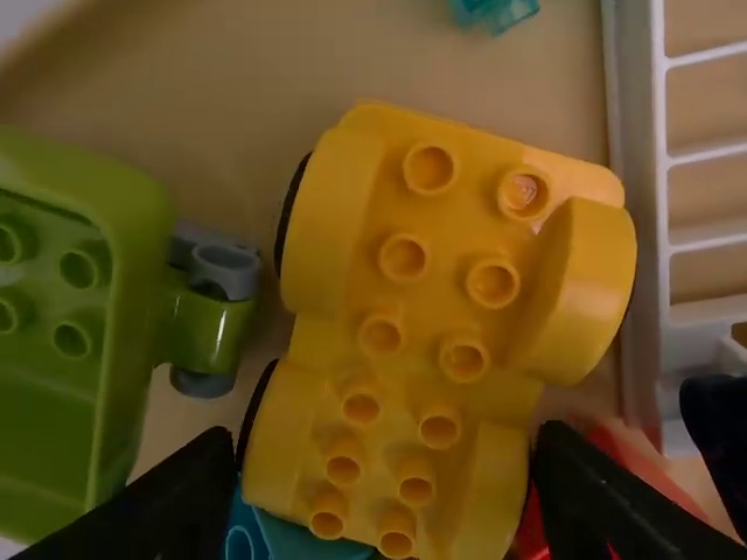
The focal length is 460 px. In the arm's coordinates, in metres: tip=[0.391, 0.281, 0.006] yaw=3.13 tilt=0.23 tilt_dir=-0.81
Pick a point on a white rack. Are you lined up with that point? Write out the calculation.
White rack: pixel (639, 209)
Spot straight below the gripper: (385, 449)
Offset right in the picture ~ 0.049 m
Offset up in the picture ~ 0.048 m
Picture right, in the arm's axes = (cos(yaw), sin(yaw)) = (cos(3.13), sin(3.13)) = (-1.000, 0.012)
Picture up, in the arm's axes = (-sin(yaw), cos(yaw)) = (-0.012, -1.000)
Move = offset right * picture right + offset up * picture up = 0.049 * (-1.000, 0.012) + 0.048 * (-0.012, -1.000) = (-0.050, -0.047) m
New position = tip + move = (0.391, 0.281) + (-0.050, -0.047) = (0.341, 0.234) m
Length of the move = sqrt((-0.050)**2 + (-0.047)**2) = 0.069 m
Lined up (within 0.02 m)? 0.069 >= 0.02, so no
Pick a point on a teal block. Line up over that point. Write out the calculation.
Teal block: pixel (292, 538)
Spot straight below the gripper: (385, 449)
Offset right in the picture ~ -0.018 m
Offset up in the picture ~ -0.016 m
Picture right, in the arm's axes = (cos(yaw), sin(yaw)) = (cos(3.13), sin(3.13)) = (-1.000, 0.012)
Picture up, in the arm's axes = (-sin(yaw), cos(yaw)) = (-0.012, -1.000)
Move = offset right * picture right + offset up * picture up = -0.018 * (-1.000, 0.012) + (-0.016) * (-0.012, -1.000) = (0.018, 0.016) m
New position = tip + move = (0.391, 0.281) + (0.018, 0.016) = (0.409, 0.297) m
Length of the move = sqrt(0.018**2 + 0.016**2) = 0.024 m
Lined up before the move (within 0.02 m)? 0.024 >= 0.02, so no
